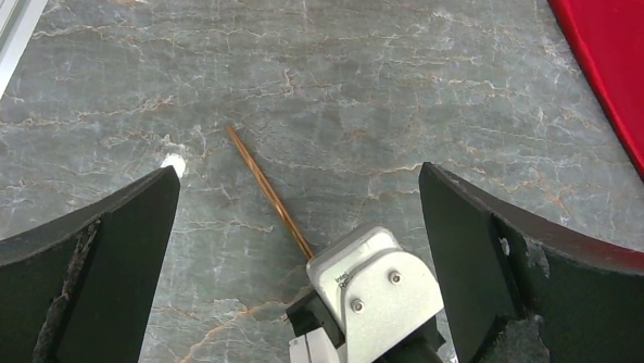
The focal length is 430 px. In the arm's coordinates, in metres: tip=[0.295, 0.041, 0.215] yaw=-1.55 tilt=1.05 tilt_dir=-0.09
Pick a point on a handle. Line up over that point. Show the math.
Handle: at (269, 192)
Going straight down, the gripper lands at: (253, 184)
Error right in the picture: about 0.013 m
Error up in the picture: about -0.007 m
Picture right, in the arm's axes = (cos(yaw), sin(yaw)) = (cos(-1.55), sin(-1.55)) = (0.021, -1.000)
Picture up, in the arm's axes = (-sin(yaw), cos(yaw)) = (1.000, 0.021)
Move = error right * picture right + error up * picture up = 0.013 * (0.021, -1.000) + (-0.007) * (1.000, 0.021) = (-0.007, -0.013) m
New position = tip + move = (0.295, 0.041) + (-0.007, -0.013) = (0.288, 0.028) m
Length of the move = sqrt((-0.007)^2 + (-0.013)^2) = 0.015 m
Already lined up (within 0.02 m)? 0.015 < 0.02, so yes
